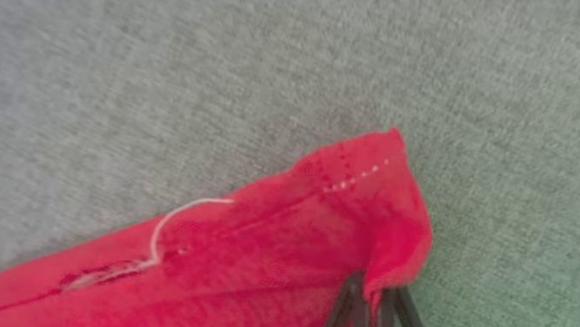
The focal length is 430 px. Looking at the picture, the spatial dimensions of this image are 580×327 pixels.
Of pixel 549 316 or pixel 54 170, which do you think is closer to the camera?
pixel 549 316

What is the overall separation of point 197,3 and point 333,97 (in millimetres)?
42

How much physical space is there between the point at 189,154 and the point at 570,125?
9.5 cm

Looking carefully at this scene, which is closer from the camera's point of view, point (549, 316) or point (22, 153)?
point (549, 316)

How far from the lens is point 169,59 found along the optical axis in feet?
0.385

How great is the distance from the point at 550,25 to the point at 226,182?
91 millimetres

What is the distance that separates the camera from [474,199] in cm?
9.9

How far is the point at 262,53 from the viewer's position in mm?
113

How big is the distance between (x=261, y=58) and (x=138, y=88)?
32 millimetres

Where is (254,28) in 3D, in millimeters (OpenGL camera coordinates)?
(-8, 33, -114)

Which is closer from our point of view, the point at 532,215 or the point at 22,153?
the point at 532,215

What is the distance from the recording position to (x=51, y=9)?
0.408ft

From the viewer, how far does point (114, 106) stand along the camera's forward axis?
0.119 m

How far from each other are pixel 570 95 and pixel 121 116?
0.113 metres

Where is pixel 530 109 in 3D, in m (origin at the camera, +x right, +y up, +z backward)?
(0.059, 0.014, -0.099)

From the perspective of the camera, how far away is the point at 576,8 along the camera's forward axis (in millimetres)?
101

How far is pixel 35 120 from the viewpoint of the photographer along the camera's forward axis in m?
0.123

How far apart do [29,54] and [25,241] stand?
0.048 metres

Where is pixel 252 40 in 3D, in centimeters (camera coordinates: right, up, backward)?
(-0.9, 3.0, -11.4)

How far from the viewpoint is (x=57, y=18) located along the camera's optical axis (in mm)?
124

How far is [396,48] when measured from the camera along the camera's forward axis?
107 millimetres
